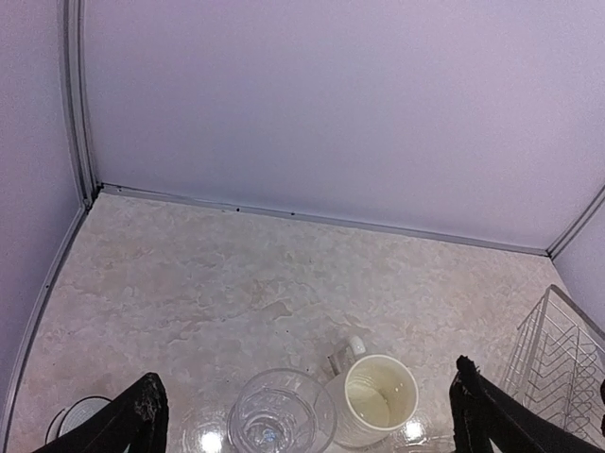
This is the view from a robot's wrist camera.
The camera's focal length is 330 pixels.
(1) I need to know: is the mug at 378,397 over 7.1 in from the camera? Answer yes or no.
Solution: Yes.
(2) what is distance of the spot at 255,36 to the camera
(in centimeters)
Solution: 39.8 cm.
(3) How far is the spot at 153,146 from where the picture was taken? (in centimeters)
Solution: 50.3 cm.
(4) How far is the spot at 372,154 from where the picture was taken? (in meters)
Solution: 0.553 m.
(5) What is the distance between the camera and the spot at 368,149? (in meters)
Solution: 0.544 m.
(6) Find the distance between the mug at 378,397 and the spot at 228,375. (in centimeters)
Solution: 19.6 cm.
